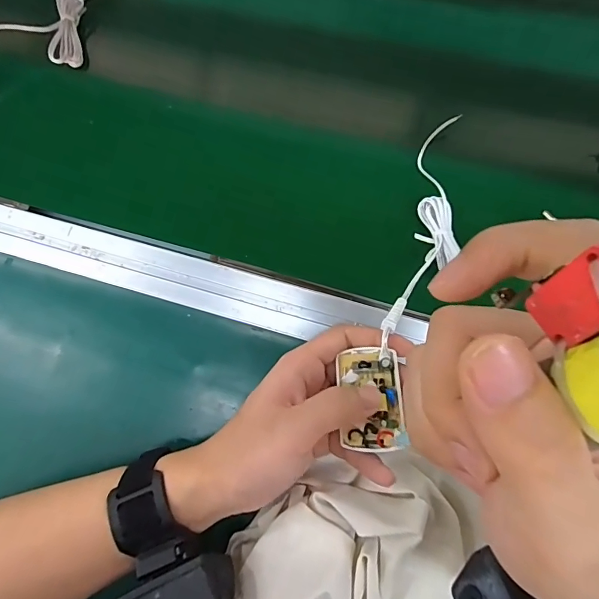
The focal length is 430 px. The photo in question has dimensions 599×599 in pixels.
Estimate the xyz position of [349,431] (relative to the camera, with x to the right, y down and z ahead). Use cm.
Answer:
(2.9, 7.7, 27.0)

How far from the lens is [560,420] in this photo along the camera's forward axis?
10.6cm

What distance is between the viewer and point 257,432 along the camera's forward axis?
0.24m

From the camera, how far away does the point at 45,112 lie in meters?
0.40

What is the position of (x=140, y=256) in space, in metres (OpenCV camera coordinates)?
(-0.135, -0.038, 0.348)

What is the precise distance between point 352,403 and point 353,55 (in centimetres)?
41.0

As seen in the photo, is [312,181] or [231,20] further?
[312,181]

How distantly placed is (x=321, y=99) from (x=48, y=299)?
360mm

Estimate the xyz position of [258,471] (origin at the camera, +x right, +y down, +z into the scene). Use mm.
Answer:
(-24, 91, 242)

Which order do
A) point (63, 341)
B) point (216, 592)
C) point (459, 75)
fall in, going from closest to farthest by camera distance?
point (216, 592), point (63, 341), point (459, 75)

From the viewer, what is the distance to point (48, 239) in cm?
35.6

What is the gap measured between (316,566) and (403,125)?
17.78 inches

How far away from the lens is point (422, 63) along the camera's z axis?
18.85 inches

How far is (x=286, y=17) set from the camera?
1.426ft

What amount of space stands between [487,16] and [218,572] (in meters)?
0.56

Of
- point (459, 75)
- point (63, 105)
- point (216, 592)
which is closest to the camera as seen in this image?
point (216, 592)

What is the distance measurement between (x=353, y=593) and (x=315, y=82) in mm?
468

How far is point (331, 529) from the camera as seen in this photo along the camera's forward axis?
27.6 centimetres

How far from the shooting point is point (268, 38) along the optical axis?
43.5cm

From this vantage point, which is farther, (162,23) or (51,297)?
(162,23)

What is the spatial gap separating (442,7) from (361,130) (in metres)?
0.15

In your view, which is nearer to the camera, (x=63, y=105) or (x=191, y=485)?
(x=191, y=485)

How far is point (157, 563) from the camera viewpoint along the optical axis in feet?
0.85
